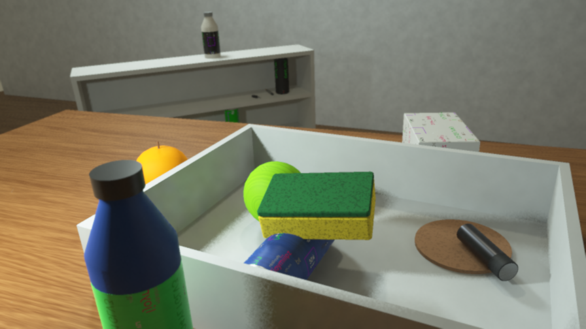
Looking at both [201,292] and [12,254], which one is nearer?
[201,292]

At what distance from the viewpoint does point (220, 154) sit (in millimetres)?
578

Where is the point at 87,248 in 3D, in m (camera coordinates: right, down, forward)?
(-0.126, 0.051, 0.275)

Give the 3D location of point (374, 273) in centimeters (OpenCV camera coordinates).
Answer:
(7.9, 10.6, 43.9)

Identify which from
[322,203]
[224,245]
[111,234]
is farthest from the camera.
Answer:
[224,245]

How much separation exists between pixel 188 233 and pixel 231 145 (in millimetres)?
135

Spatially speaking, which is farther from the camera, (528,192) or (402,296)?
(528,192)

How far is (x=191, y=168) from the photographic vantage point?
527 millimetres

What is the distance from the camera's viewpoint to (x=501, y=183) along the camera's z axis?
51.4cm

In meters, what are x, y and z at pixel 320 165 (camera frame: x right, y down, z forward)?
(0.038, 0.001, 0.611)

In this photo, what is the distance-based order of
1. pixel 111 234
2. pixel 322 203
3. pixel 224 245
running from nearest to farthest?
pixel 111 234, pixel 322 203, pixel 224 245

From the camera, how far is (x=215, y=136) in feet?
2.71

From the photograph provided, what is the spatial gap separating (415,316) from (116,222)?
192 millimetres

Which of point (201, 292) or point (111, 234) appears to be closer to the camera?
point (111, 234)

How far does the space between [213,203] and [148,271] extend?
309 mm

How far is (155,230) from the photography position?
0.905 feet

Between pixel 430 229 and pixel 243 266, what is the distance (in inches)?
9.77

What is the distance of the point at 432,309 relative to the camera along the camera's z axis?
391mm

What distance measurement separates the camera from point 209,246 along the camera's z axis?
1.619 feet

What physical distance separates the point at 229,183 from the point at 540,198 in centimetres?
37.6

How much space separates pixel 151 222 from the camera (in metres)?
0.28

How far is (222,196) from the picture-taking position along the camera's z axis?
595 mm

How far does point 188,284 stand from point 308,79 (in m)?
1.44
